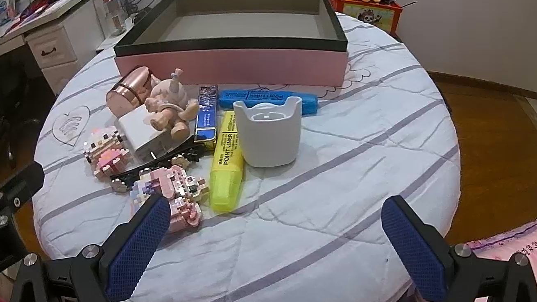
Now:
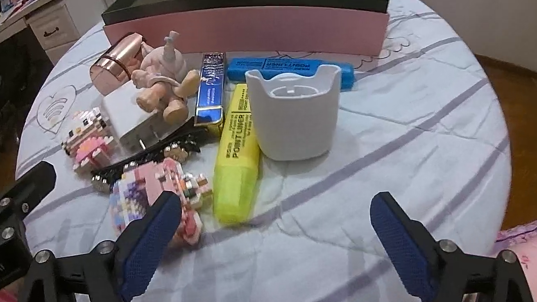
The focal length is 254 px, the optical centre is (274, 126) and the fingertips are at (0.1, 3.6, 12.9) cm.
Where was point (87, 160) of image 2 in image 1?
[108, 166]
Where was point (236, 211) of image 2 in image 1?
[226, 203]
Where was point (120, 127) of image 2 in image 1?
[135, 142]
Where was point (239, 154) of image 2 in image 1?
[229, 162]
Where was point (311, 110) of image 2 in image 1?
[280, 130]
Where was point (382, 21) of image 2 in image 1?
[343, 59]
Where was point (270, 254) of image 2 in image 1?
[251, 233]
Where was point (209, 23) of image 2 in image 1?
[203, 60]
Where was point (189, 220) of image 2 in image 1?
[192, 208]
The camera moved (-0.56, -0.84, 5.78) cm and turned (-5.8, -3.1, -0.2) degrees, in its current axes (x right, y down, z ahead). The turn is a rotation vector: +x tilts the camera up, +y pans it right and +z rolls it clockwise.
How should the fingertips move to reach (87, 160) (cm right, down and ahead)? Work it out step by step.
Same point in image 1: (108, 166)
Lens distortion: too large to triangulate
Estimated depth ≈ 14.4 cm
Right of the camera ≈ -13.4 cm
Down from the camera ≈ 2.4 cm
Offset = (right, down, depth) - fingertips = (-13.4, 2.4, 14.4) - (0.1, 3.6, 12.9) = (-13.5, -1.2, 1.5) cm
Between the fingers? no
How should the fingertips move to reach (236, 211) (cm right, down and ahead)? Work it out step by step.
Same point in image 1: (226, 203)
Lens distortion: small
Corrected for the turn = (226, 203) rotated by (5.8, 3.1, 0.2) degrees = (241, 175)
Disparity in y = 175 - 211 = -36 px
Pixels from centre = 175 - 126 = 49 px
Depth = (focal length × move down - pixels from centre × move ahead) / disparity = (254 × (-0.84) - 49 × 5.78) / (-36) = (-213.36 - 283.22) / (-36) = -496.58 / (-36) = 13.8 cm
Right of the camera ≈ -2.2 cm
Down from the camera ≈ 4.9 cm
Offset = (right, down, depth) - fingertips = (-2.2, 4.9, 13.8) - (0.1, 3.6, 12.9) = (-2.3, 1.3, 0.9) cm
Between the fingers? maybe
